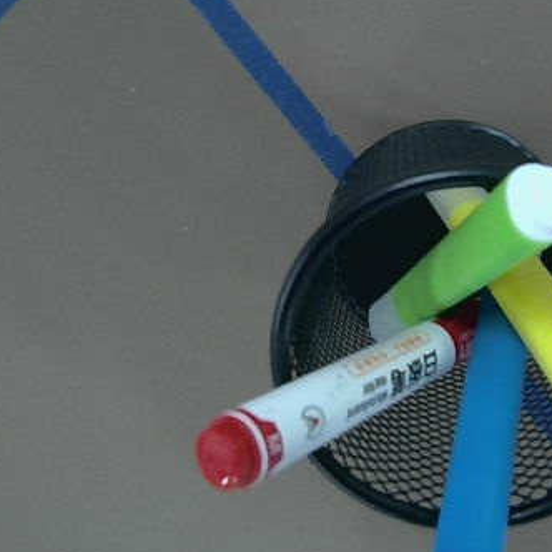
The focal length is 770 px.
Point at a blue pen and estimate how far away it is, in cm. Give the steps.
Pixel: (473, 522)
Edge pixels: (452, 449), (513, 460)
Size in the image = √((513 - 452)² + (460 - 449)²) = 62 px
Real size ≈ 1.4 cm
Depth = focal length × real size / size in the image = 770 × 1.4 / 62 = 17.4 cm
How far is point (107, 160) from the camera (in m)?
0.267
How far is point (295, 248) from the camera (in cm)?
27.0
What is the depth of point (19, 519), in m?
0.315
